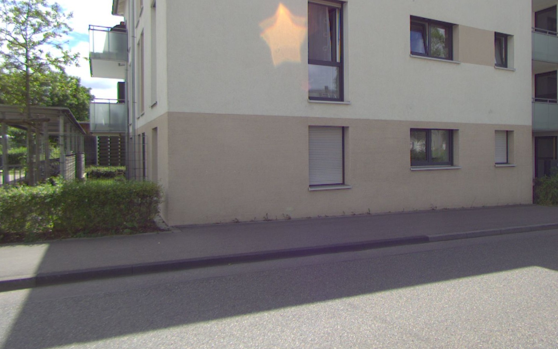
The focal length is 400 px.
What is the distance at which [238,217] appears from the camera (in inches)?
325

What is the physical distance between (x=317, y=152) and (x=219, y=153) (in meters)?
2.41

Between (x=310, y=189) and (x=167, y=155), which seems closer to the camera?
(x=167, y=155)

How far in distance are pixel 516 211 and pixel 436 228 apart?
3.84m

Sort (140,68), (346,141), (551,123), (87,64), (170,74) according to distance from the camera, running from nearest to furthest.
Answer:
1. (170,74)
2. (346,141)
3. (140,68)
4. (551,123)
5. (87,64)

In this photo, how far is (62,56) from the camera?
911cm

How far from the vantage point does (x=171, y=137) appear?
771 cm

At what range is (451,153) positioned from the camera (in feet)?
35.9

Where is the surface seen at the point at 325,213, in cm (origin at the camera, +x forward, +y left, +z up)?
(909, -106, -86)

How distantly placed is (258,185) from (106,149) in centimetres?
1984

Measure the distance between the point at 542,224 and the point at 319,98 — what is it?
580 centimetres

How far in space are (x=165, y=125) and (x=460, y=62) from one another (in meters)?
8.15

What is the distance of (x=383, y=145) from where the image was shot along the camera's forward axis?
384 inches

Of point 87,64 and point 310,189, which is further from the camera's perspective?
point 87,64

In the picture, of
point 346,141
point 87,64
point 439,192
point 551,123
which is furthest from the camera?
point 87,64

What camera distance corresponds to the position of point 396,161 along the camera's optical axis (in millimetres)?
9941

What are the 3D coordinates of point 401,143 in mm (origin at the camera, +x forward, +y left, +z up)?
(10008, -3167, 760)

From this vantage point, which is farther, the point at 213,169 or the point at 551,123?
the point at 551,123

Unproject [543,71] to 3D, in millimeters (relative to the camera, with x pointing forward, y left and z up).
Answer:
(17427, -12351, 4609)

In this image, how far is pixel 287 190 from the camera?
28.6 ft

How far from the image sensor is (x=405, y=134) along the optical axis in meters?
10.0

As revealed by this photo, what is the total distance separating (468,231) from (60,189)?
7.39 meters

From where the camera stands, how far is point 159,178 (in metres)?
8.08
